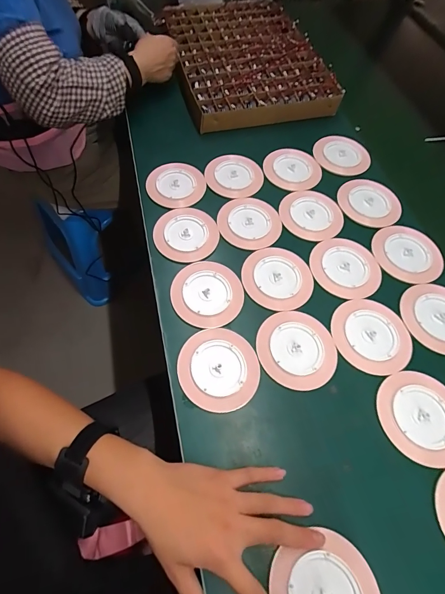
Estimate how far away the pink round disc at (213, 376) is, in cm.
42.1
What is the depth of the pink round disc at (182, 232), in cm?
52.5
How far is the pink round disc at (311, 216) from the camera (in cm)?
55.0
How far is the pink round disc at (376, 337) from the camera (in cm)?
44.4
